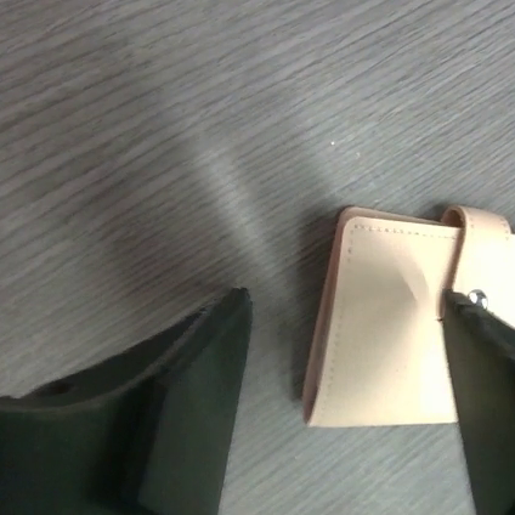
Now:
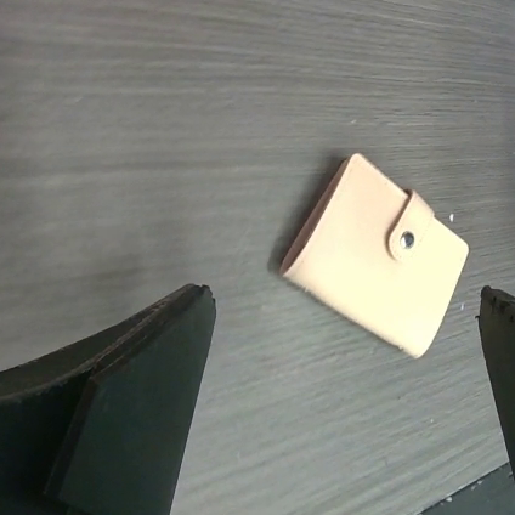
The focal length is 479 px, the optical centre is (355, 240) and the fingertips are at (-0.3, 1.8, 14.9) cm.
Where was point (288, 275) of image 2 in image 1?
[314, 423]
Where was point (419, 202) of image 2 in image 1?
[482, 224]
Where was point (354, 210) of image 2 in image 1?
[377, 294]
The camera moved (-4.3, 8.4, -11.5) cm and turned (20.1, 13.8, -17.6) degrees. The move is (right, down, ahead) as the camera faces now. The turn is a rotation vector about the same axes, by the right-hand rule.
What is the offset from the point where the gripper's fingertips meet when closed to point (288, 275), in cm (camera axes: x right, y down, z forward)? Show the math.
In image 1: (314, 423)
Lens distortion: small
Corrected for the turn = (314, 423) rotated by (-20.1, -13.8, 17.6) degrees = (64, 628)
Parallax in y = 628 - 275 = 353 px
Pixels from centre = 628 - 240 = 388 px
Depth = (focal length · move down - pixels from centre · move ahead) / parallax = (479 · 8.4 - 388 · (-11.5)) / 353 = (4023.6 - (-4462)) / 353 = 8485.6 / 353 = 24.0 cm
Right of the camera = (x - centre x) · depth / focal length = (288 - 355) · 24.0 / 479 = -3.4 cm
Down from the camera = (y - centre y) · depth / focal length = (275 - 240) · 24.0 / 479 = 1.8 cm
From the fingertips = (right, down, depth) - fingertips = (-3.4, 1.8, 24.0) - (-0.3, 1.8, 14.9) = (-3.1, 0.0, 9.1) cm
Between the fingers? no
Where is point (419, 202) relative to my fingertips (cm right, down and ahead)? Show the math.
In image 1: (482, 224)
Lens distortion: small
Corrected for the turn = (482, 224) rotated by (-20.1, -13.8, 17.6) degrees = (341, 416)
Parallax in y = 416 - 202 = 214 px
Pixels from centre = 416 - 240 = 176 px
Depth = (focal length · move down - pixels from centre · move ahead) / parallax = (479 · 8.4 - 176 · (-11.5)) / 214 = (4023.6 - (-2024)) / 214 = 6047.6 / 214 = 28.3 cm
Right of the camera = (x - centre x) · depth / focal length = (419 - 355) · 28.3 / 479 = 3.8 cm
Down from the camera = (y - centre y) · depth / focal length = (202 - 240) · 28.3 / 479 = -2.2 cm
From the fingertips = (right, down, depth) - fingertips = (3.8, -2.2, 28.3) - (-0.3, 1.8, 14.9) = (4.1, -4.0, 13.4) cm
Between the fingers? no
